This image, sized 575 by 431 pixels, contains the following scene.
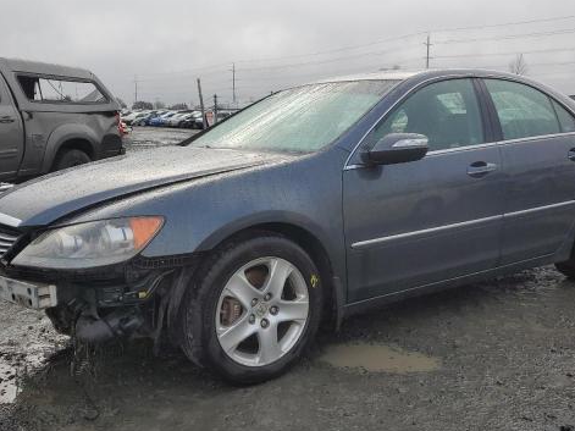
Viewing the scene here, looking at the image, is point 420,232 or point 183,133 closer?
point 420,232

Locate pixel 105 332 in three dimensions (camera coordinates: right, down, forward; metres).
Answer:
(-0.81, 0.52, 2.96)

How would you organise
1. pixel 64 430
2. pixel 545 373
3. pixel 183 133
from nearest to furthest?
1. pixel 64 430
2. pixel 545 373
3. pixel 183 133

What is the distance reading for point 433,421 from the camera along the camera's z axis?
2.88 meters

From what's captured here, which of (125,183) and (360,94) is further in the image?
(360,94)

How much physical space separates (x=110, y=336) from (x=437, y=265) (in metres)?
1.90

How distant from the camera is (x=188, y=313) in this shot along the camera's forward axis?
9.85 feet

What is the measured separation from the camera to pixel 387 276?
3634 mm

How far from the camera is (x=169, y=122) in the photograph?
5161 cm

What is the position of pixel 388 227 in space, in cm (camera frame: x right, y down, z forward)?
(55, 7, 357)

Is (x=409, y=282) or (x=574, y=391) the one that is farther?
(x=409, y=282)

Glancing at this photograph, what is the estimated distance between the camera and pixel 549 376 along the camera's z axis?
11.0 ft

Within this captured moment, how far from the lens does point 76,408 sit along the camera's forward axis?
9.93 ft

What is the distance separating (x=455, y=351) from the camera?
368cm

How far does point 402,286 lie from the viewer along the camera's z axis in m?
3.73

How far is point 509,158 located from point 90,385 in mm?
2792

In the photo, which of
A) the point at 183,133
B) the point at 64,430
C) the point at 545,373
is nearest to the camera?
the point at 64,430

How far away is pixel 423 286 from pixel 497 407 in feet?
3.15

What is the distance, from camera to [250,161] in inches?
135

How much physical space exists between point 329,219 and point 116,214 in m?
1.06

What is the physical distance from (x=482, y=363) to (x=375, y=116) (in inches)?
57.0

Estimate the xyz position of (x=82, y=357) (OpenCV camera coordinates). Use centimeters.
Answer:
(-108, 75, 349)

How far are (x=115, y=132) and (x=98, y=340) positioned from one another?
643cm
